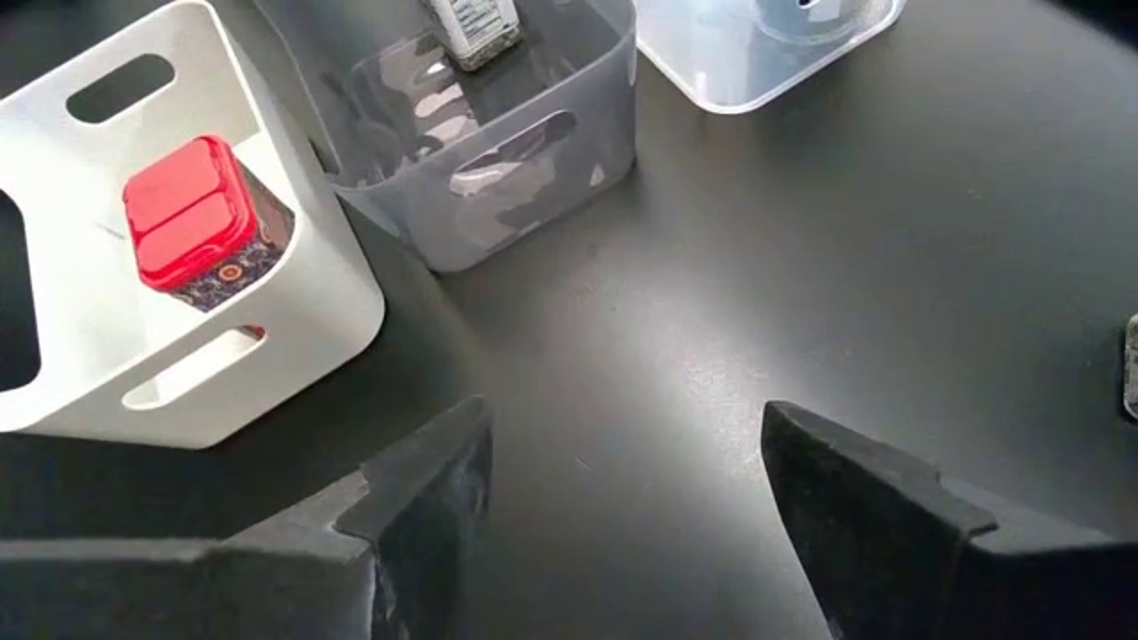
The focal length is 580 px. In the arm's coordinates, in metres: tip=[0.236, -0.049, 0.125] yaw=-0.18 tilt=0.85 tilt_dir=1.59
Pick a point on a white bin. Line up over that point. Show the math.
White bin: pixel (136, 376)
Where the gripper would land: (683, 527)
Gap right in the picture ≈ -0.188 m
Gap up in the picture ≈ 0.046 m
Picture right, in the arm's axes = (cos(yaw), sin(yaw)) = (cos(-0.18), sin(-0.18)) = (0.984, -0.179)
Picture up, in the arm's axes = (-sin(yaw), cos(yaw)) = (0.179, 0.984)
Move = gap right × picture right + gap up × picture up = -0.188 × (0.984, -0.179) + 0.046 × (0.179, 0.984) = (-0.177, 0.079) m
Goal = tip + move = (0.236, -0.049) + (-0.177, 0.079) = (0.059, 0.030) m
Distance to move = √((-0.177)² + 0.079²) = 0.194 m
Lined up to begin with (within 0.02 m)? 0.194 ≥ 0.02, so no
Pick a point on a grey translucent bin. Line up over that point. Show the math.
Grey translucent bin: pixel (472, 152)
Where the gripper would land: (683, 527)
Gap right in the picture ≈ -0.063 m
Gap up in the picture ≈ 0.125 m
Picture right, in the arm's axes = (cos(yaw), sin(yaw)) = (cos(-0.18), sin(-0.18)) = (0.984, -0.179)
Picture up, in the arm's axes = (-sin(yaw), cos(yaw)) = (0.179, 0.984)
Move = gap right × picture right + gap up × picture up = -0.063 × (0.984, -0.179) + 0.125 × (0.179, 0.984) = (-0.040, 0.134) m
Goal = tip + move = (0.236, -0.049) + (-0.040, 0.134) = (0.196, 0.085) m
Distance to move = √((-0.040)² + 0.134²) = 0.140 m
Lined up to begin with (within 0.02 m)? 0.140 ≥ 0.02, so no
